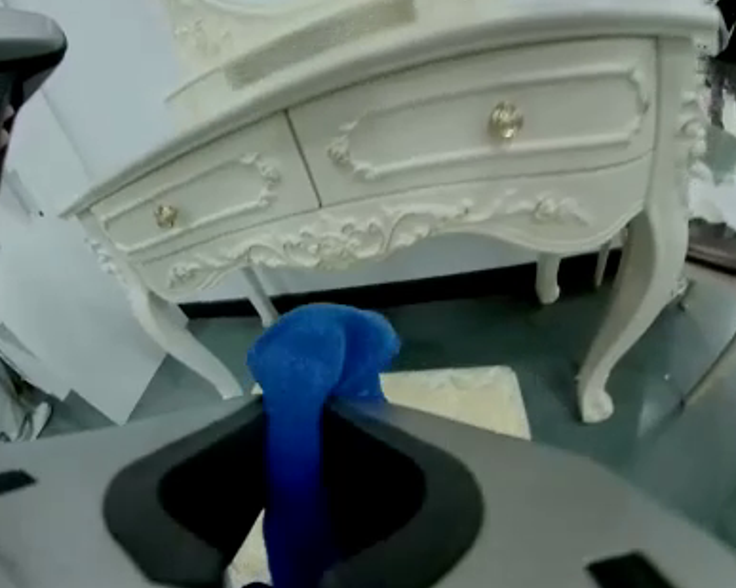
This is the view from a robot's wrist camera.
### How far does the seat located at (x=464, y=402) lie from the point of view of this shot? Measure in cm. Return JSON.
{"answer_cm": 31.4}

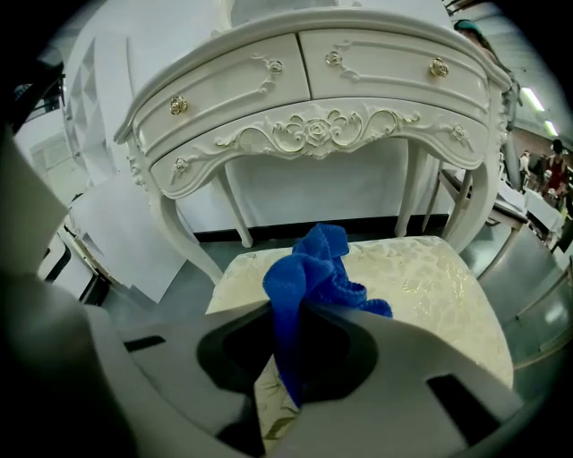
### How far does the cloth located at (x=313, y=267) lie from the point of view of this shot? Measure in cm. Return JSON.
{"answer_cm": 10.0}

